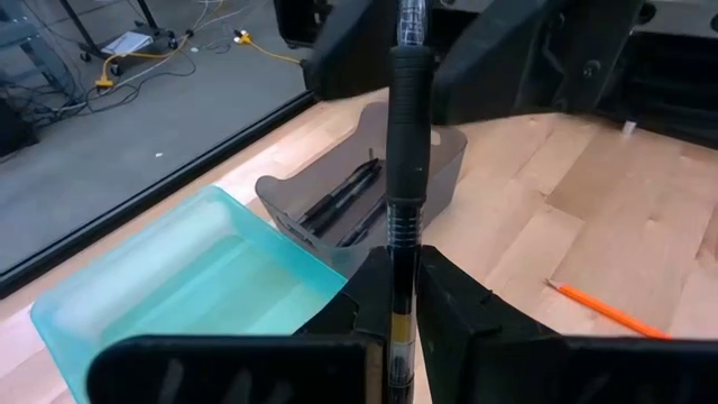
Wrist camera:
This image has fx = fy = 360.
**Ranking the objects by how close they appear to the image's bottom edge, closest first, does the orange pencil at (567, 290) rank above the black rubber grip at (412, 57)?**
yes

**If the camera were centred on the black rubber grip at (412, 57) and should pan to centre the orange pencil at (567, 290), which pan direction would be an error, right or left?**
left

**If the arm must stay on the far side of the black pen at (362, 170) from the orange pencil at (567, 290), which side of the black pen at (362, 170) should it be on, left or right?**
left

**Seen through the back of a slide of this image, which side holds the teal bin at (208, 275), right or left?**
right

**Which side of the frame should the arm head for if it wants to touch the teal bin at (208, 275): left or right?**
left

